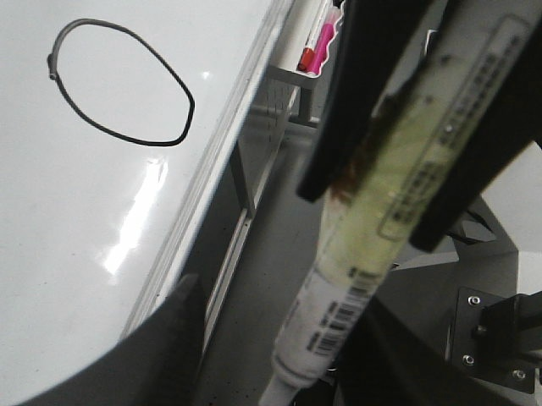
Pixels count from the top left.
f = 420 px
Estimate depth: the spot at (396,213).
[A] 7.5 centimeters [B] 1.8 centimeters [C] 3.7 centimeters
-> A
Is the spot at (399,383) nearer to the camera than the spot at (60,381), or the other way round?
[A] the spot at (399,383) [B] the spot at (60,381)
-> A
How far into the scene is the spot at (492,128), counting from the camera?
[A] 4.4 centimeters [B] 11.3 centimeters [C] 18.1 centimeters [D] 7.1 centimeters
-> D
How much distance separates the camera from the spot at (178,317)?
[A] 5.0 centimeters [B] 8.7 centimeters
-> B
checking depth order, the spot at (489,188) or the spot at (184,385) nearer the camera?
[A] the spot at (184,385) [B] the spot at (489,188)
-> A
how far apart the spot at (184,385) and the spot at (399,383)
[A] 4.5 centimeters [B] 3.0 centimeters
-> A
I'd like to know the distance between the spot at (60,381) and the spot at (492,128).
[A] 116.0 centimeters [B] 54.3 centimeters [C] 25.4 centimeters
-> C
